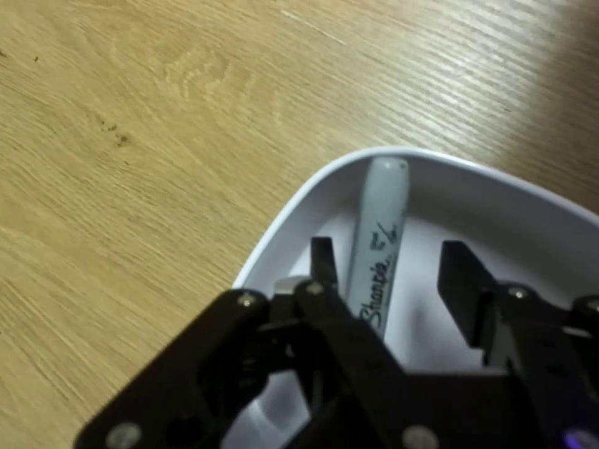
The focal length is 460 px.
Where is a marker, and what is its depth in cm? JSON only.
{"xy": [382, 231], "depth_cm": 17.7}
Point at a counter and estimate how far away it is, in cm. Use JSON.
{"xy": [143, 168], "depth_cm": 27.0}
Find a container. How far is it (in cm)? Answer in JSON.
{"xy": [473, 202], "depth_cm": 20.4}
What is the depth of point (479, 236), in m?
0.22
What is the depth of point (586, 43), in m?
0.22
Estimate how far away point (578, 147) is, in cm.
22.1
